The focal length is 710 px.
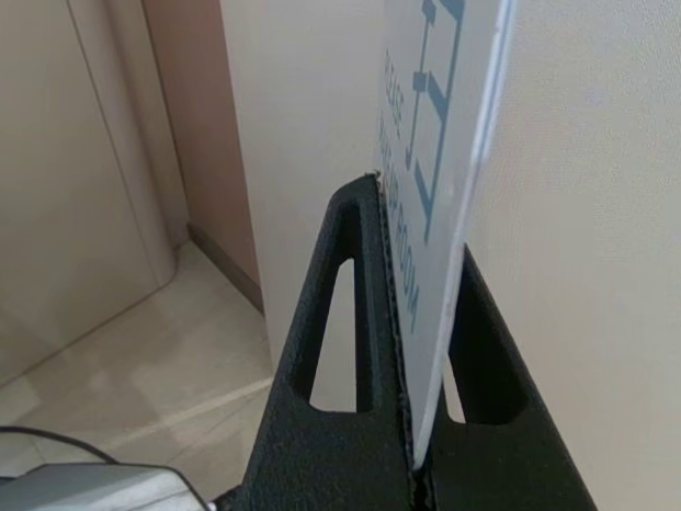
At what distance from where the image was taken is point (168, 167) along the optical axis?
1.021 meters

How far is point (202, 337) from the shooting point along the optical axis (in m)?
1.024

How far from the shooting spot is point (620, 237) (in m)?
0.372

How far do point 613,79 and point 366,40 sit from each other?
0.158 meters

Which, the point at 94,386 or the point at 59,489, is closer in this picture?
the point at 59,489

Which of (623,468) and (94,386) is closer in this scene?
(623,468)

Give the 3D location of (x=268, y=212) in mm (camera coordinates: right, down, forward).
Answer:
(-72, -42, 682)

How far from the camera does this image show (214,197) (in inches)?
40.39

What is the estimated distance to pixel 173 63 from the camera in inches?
35.03

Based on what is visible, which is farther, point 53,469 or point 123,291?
point 123,291

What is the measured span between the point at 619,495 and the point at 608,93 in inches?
12.90

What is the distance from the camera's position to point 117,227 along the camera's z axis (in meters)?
0.990

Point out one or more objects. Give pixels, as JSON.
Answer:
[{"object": "sign", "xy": [451, 94]}]

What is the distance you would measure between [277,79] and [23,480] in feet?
1.589

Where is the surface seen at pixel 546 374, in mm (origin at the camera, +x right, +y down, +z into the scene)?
(140, 82, 497)

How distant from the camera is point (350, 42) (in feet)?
1.425

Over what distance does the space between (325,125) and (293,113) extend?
3.7 cm

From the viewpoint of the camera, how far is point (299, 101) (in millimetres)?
519
